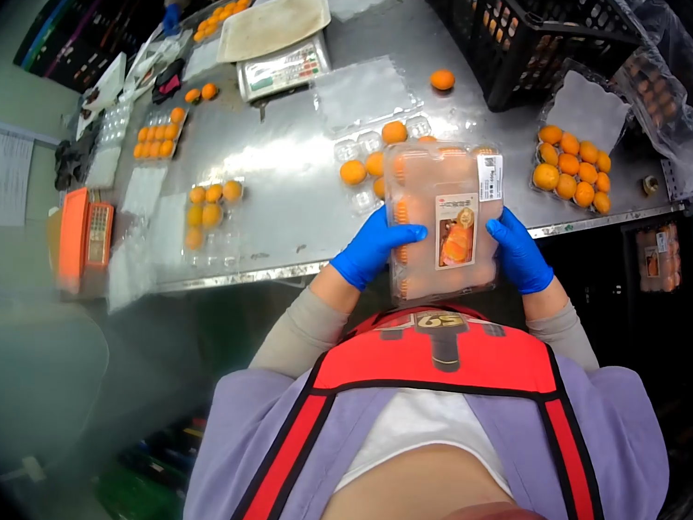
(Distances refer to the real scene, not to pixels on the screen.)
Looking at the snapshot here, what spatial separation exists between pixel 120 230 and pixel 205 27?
0.73m

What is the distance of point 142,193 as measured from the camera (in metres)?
0.67

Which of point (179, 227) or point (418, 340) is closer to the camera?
point (418, 340)

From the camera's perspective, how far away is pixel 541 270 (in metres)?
0.32

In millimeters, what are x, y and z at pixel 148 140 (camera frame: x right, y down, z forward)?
(-616, -353, 666)

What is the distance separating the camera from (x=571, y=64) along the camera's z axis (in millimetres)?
316

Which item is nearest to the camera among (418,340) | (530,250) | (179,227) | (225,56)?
(418,340)

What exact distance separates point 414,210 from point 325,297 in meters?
0.15

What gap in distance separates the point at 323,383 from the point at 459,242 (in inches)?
9.49

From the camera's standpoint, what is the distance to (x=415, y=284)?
1.234 feet

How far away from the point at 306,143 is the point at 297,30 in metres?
0.28

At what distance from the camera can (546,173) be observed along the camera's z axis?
0.44 meters

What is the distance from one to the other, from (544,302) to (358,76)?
58.5 centimetres

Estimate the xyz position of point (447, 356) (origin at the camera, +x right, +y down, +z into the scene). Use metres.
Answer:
(0.088, 0.086, 0.231)

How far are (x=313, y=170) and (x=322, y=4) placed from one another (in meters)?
0.43

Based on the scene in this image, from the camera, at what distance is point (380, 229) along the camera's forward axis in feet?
1.16

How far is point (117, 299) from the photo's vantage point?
0.66 meters

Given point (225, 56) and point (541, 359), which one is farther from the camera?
point (225, 56)

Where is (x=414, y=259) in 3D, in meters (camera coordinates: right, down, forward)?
(0.087, 0.000, 0.365)

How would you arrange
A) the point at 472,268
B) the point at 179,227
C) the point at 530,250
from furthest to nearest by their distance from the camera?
the point at 179,227, the point at 472,268, the point at 530,250

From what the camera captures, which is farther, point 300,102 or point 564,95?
point 300,102

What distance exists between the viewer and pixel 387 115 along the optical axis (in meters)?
0.54

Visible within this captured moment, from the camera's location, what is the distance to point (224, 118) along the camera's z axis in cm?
63.8
